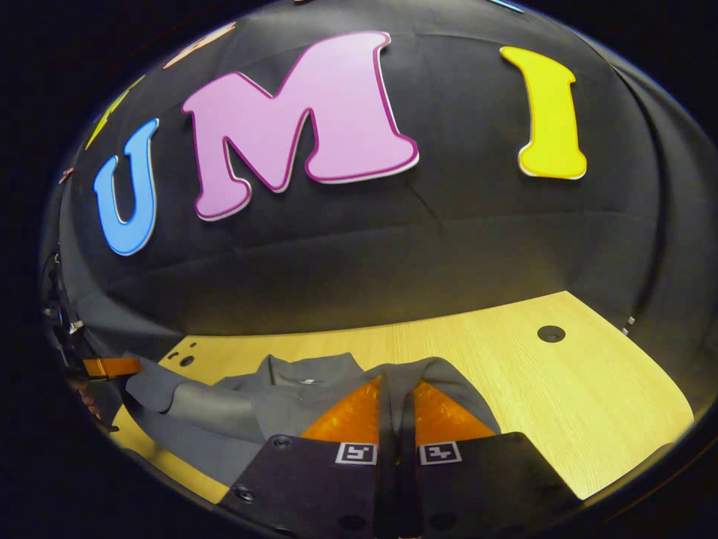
pixel (393, 184) depth estimate: 12 inches
range to pixel (526, 270): 15 inches
the table seen at (572, 397) vs pixel (209, 263) farther: pixel (209, 263)
camera distance difference pixel (332, 246) vs pixel (315, 130): 4 inches
pixel (357, 173) z distance from camera: 12 inches
the table seen at (572, 397) / pixel (393, 184) distance: 17 inches
sensor-to-pixel (431, 233) distance: 14 inches
